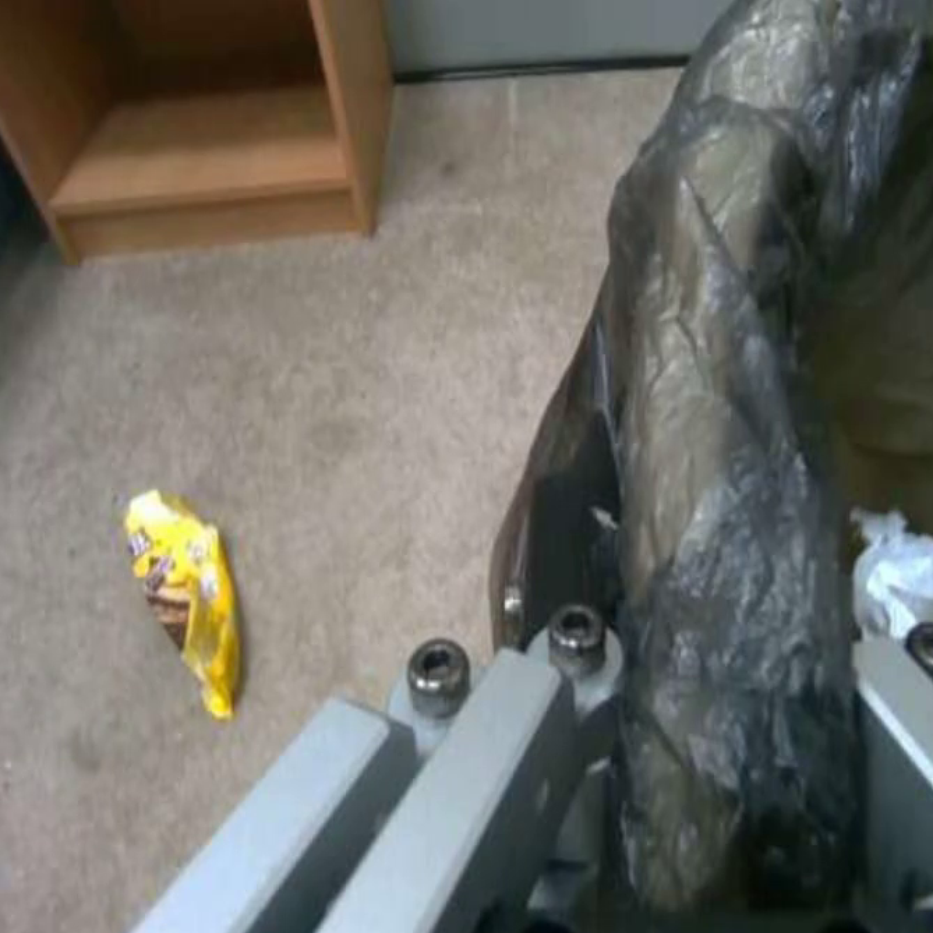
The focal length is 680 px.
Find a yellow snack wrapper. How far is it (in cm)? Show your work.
Location: (177, 550)
Edge pixels: (155, 614), (234, 590)
Span in the image = √((234 − 155)² + (614 − 590)²) = 83 px
Physical span ≈ 7.2 cm
Depth = focal length × physical span / span in the image = 680 × 7.2 / 83 = 59.0 cm
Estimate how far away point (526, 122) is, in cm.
101.1
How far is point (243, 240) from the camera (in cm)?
88.7
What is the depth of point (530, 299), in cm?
80.7
